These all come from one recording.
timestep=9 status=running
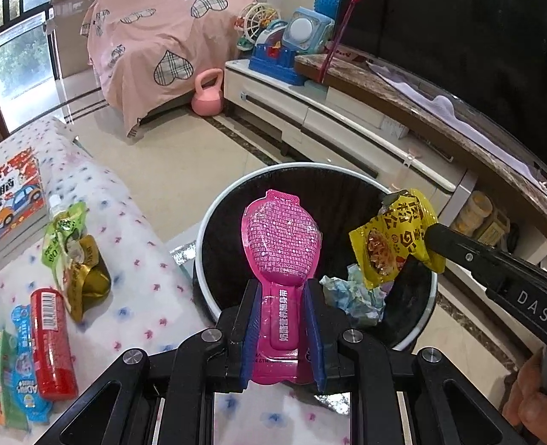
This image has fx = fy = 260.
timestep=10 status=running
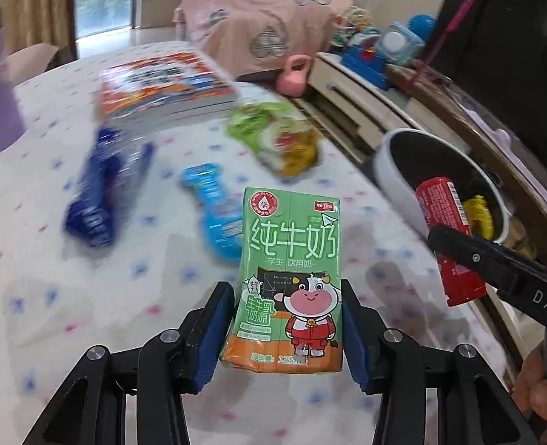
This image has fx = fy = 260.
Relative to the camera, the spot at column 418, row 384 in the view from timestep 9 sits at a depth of 5.7 centimeters.
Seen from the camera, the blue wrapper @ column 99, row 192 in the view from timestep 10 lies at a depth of 15.8 centimeters.
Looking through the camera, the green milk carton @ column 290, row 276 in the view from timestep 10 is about 10.6 centimeters away.
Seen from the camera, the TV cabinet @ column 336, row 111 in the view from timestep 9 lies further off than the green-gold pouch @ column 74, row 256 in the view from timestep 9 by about 68.2 centimeters.
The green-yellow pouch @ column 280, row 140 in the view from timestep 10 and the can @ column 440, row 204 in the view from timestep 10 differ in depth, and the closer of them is the can.
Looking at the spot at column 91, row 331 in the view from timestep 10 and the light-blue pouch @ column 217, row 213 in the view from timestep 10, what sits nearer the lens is the spot at column 91, row 331 in the view from timestep 10.
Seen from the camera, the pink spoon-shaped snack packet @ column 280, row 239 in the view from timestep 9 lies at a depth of 12.8 centimeters.
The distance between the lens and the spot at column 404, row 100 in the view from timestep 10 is 94.9 centimeters.
